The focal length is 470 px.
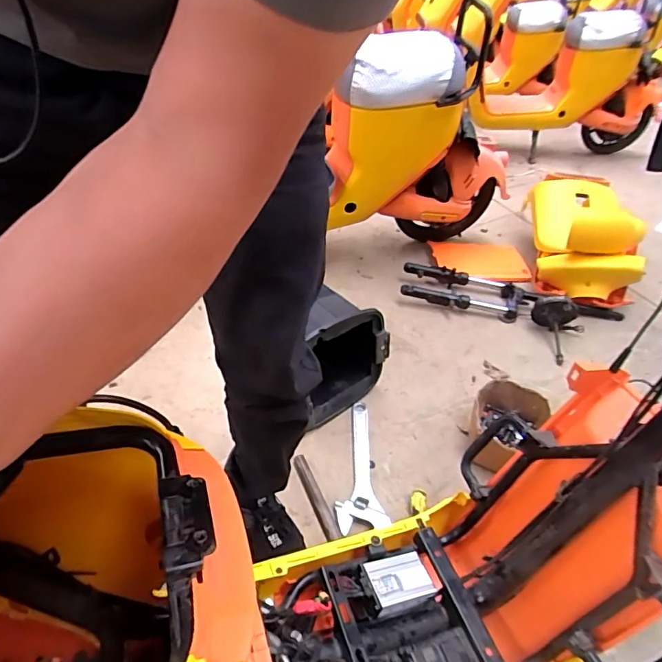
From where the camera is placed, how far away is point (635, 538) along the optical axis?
21.28 inches

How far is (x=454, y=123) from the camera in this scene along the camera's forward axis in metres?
1.384

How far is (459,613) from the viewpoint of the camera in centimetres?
65.7

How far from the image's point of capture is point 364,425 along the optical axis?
1073 mm

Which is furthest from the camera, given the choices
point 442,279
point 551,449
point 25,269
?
point 442,279

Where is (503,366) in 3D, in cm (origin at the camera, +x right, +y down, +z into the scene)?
(46.5, 9.6, 123.6)

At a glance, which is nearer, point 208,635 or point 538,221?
point 208,635

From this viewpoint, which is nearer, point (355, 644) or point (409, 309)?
point (355, 644)

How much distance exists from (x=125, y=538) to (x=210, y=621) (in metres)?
0.267

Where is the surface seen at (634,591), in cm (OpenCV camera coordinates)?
(35.7, 30.6, 53.2)

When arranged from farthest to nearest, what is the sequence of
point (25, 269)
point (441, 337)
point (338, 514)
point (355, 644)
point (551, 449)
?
point (441, 337)
point (338, 514)
point (551, 449)
point (355, 644)
point (25, 269)

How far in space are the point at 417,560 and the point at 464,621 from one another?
0.333 feet

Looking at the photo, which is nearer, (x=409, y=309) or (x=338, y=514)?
(x=338, y=514)

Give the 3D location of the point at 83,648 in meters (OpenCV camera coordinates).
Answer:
(-0.291, 0.374, 0.549)

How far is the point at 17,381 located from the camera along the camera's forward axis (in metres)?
0.193

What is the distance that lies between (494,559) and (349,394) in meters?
0.513

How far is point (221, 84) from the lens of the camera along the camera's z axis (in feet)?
0.636

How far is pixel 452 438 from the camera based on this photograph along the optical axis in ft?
3.456

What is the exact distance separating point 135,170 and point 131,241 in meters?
0.036

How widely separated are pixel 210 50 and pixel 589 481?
0.623m

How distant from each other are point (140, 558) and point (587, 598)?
0.567 meters

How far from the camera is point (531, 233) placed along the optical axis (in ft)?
5.659

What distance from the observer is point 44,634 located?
540mm
